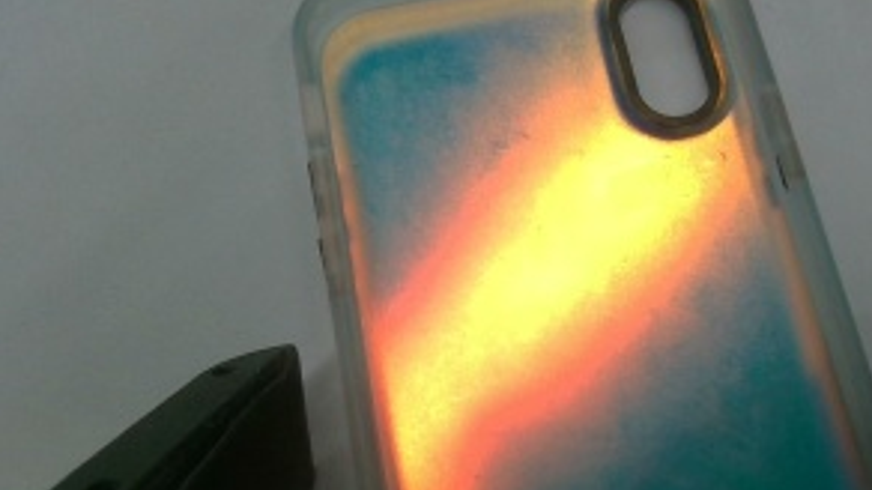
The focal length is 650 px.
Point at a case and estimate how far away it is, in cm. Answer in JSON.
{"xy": [604, 363], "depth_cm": 10.2}
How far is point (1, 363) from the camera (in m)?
0.103
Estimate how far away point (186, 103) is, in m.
0.113
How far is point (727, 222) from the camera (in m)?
0.107
